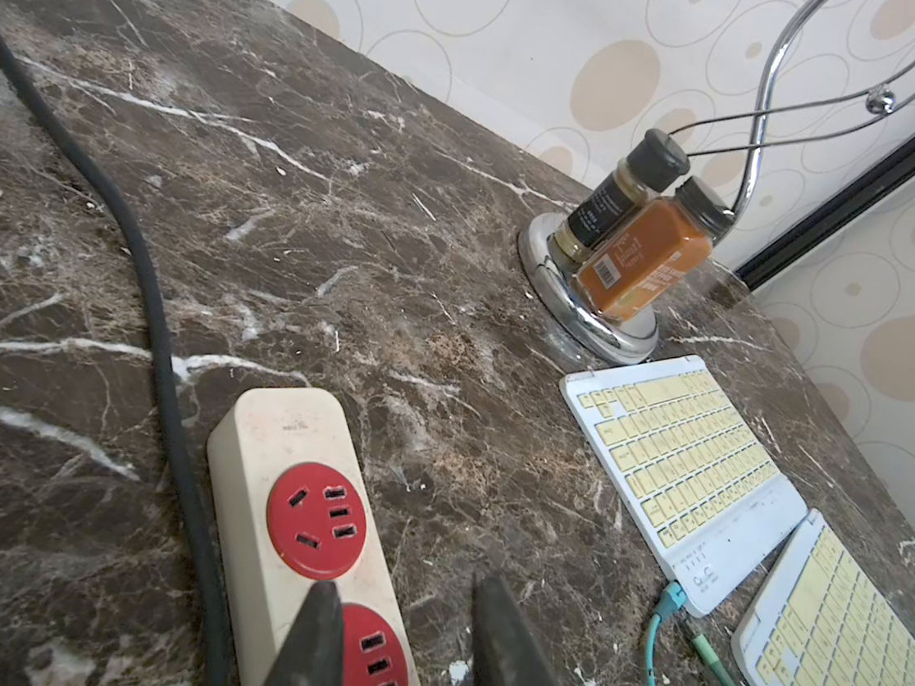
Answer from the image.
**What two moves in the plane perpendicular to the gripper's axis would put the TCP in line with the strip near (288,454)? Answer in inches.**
left 1.6, down 1.9

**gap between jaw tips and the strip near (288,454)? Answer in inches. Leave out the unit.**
4.3

